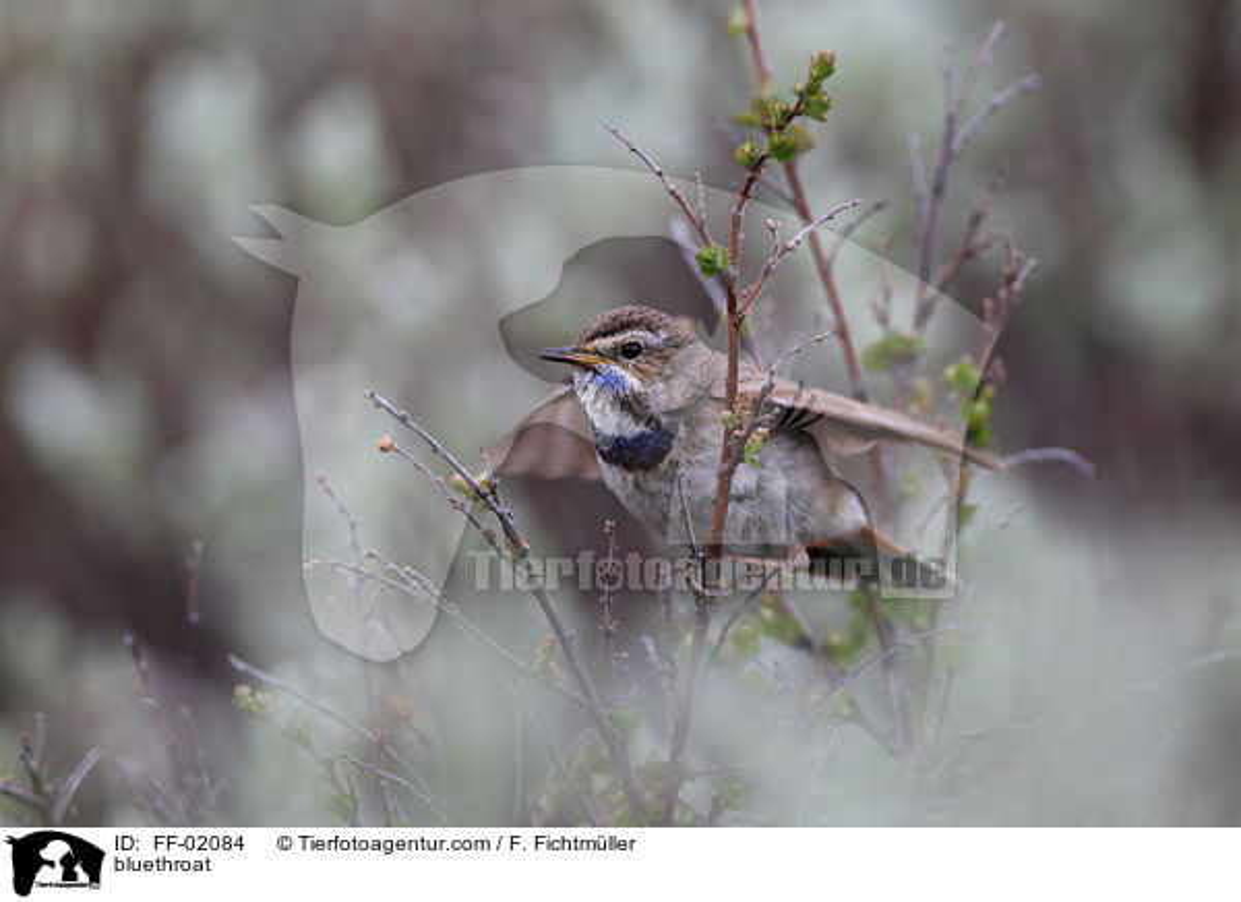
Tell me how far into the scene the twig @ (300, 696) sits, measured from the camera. 38.1 centimeters.
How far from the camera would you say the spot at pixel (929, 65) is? 56.8 centimeters.
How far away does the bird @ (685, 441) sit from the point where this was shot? 39.9 centimeters.
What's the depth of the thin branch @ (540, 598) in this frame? 36.5 centimeters.
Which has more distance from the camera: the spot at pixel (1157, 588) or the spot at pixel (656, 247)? The spot at pixel (1157, 588).
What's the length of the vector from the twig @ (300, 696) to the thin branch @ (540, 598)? 5.8 centimeters.
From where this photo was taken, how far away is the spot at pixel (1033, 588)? 48.4 centimeters.
